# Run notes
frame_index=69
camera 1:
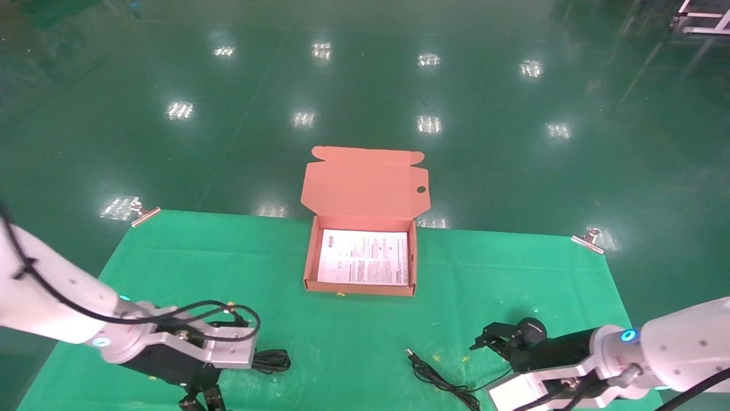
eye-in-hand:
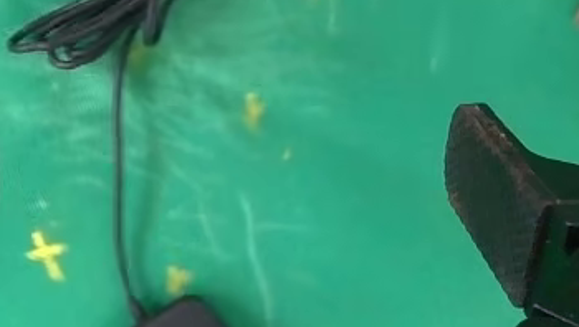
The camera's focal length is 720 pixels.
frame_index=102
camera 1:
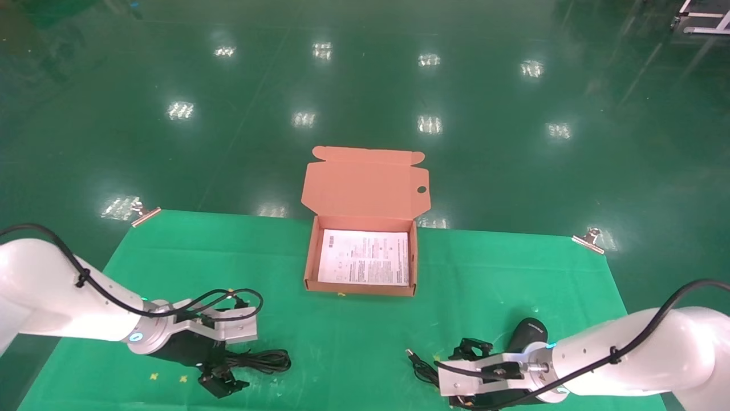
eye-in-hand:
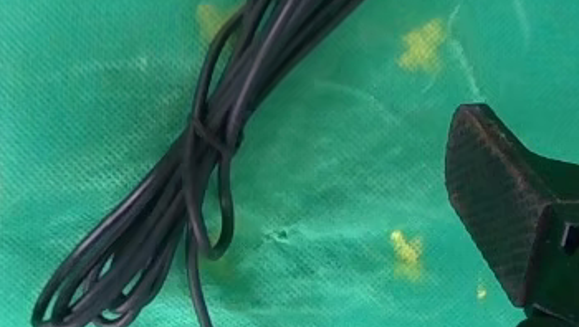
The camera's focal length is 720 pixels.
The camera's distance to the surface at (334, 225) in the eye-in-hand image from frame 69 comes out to 323 millimetres.
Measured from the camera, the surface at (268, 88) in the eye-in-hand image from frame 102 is 179 millimetres away.
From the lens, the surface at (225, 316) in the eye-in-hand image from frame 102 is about 195 millimetres away.
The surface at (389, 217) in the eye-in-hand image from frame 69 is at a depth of 335 millimetres.
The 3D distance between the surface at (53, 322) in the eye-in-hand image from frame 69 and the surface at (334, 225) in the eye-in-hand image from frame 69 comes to 125 millimetres.
